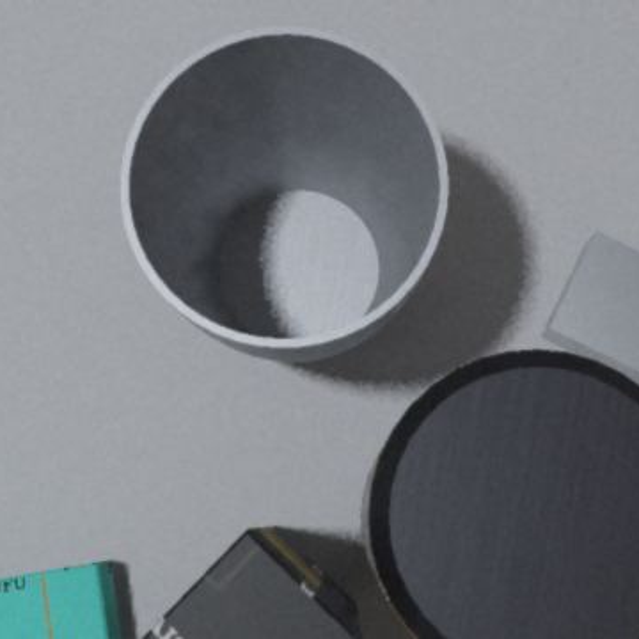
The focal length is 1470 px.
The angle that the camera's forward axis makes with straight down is 8 degrees.
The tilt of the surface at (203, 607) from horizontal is 0 degrees.
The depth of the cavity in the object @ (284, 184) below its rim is 10.4 centimeters.
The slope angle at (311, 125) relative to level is 84 degrees.
